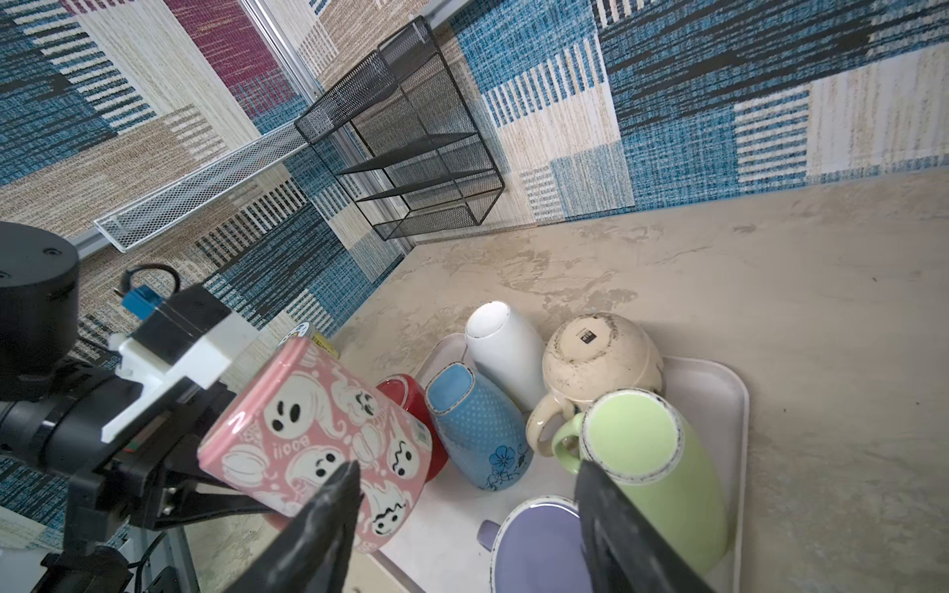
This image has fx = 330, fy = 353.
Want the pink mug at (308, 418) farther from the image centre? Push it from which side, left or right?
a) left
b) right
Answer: b
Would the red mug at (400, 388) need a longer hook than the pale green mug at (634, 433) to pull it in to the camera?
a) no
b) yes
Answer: b
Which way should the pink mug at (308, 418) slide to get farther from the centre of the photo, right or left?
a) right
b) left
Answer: b
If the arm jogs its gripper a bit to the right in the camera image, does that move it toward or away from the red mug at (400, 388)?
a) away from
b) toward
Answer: a
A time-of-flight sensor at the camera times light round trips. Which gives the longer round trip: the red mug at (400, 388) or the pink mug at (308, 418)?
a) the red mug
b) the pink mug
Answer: a
